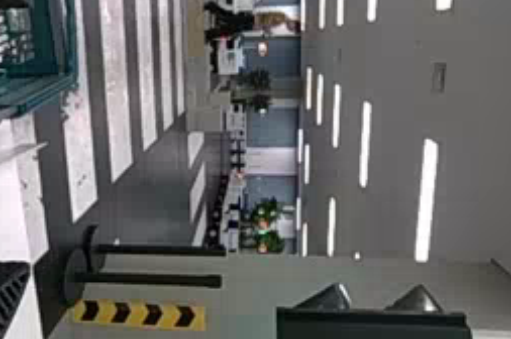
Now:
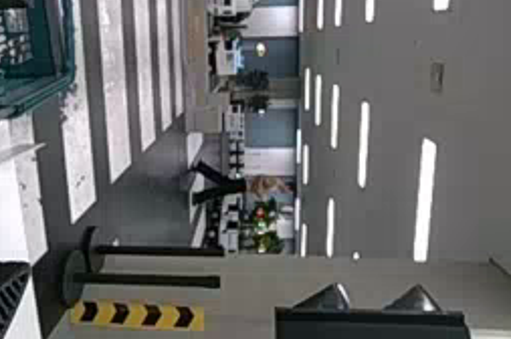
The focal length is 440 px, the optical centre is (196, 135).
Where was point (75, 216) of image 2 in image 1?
[76, 216]
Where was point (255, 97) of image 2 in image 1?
[256, 97]
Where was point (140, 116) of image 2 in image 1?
[141, 115]
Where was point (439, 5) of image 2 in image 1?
[441, 4]
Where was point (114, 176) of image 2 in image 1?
[115, 176]
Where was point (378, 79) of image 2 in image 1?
[381, 79]
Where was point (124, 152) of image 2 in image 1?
[125, 151]
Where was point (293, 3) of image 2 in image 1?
[295, 2]
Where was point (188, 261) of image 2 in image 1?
[189, 260]
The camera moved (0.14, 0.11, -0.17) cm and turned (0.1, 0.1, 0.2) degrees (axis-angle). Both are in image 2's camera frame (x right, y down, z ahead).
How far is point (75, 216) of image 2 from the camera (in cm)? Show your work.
Same point in image 1: (76, 216)
Lens distortion: small
With the camera's turn undone = (76, 216) rotated by (-0.1, -0.1, -0.2) degrees = (75, 217)
Disparity in y = 217 - 216 = 1 px, too small to triangulate
Estimated depth ≈ 266.5 cm
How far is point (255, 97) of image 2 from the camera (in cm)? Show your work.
Same point in image 1: (256, 97)
Lens distortion: small
With the camera's turn undone = (256, 97) rotated by (-0.1, -0.1, -0.2) degrees = (255, 98)
Disparity in y = 98 - 97 = 1 px, too small to triangulate
Estimated depth ≈ 996.4 cm
